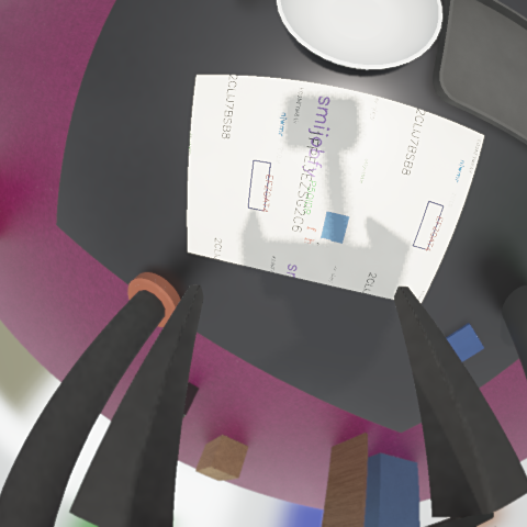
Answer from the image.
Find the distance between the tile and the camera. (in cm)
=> around 30.9 cm
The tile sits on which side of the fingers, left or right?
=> right
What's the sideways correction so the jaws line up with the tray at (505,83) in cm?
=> right by 21.2 cm
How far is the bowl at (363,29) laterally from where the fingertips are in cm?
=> right by 6.4 cm
